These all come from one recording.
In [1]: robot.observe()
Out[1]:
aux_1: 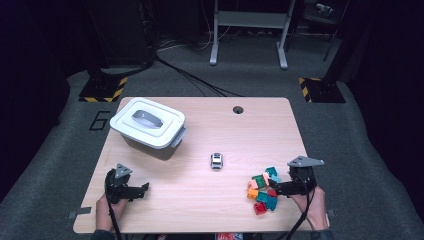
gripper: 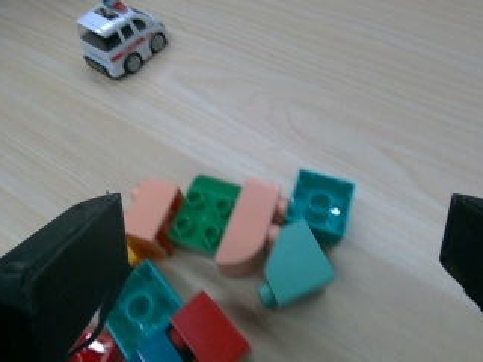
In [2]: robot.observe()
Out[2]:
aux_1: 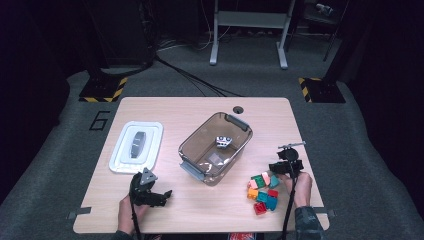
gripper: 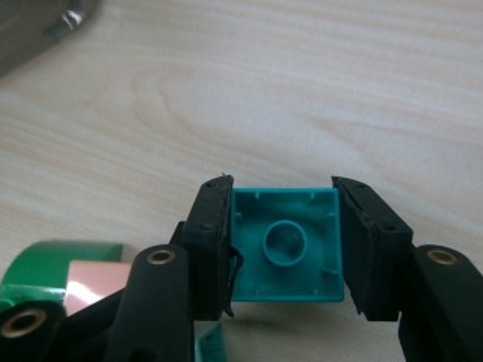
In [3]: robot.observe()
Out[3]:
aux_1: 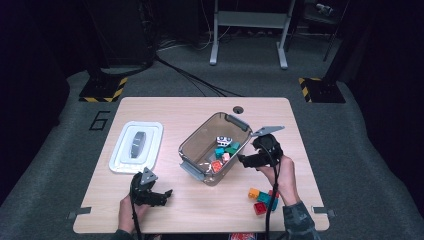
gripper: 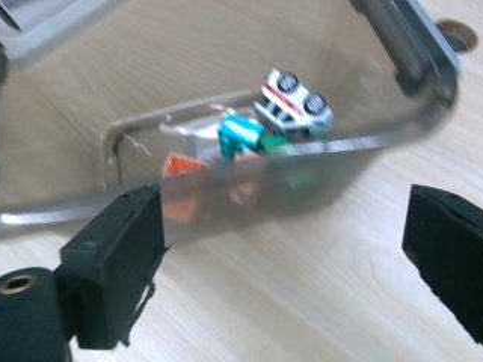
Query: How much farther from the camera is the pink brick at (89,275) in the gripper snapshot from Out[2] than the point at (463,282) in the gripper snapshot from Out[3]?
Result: 25 mm
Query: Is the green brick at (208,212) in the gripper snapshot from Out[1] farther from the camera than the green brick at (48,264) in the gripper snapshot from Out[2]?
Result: Yes
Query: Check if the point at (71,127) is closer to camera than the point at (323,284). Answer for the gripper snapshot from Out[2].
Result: No
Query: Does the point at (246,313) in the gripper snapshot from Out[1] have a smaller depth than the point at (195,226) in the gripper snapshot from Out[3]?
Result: Yes
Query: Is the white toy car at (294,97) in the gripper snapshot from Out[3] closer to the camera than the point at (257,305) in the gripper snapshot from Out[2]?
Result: No
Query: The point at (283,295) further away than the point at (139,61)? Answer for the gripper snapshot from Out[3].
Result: No
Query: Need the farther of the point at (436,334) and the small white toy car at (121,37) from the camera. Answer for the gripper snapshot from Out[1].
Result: The small white toy car at (121,37)
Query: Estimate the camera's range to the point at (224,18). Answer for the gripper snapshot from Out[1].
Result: 287 mm
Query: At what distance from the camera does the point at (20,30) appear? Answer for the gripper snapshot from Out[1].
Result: 296 mm
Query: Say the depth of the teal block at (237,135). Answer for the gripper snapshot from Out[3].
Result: 251 mm
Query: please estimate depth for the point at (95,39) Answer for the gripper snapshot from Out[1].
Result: 238 mm
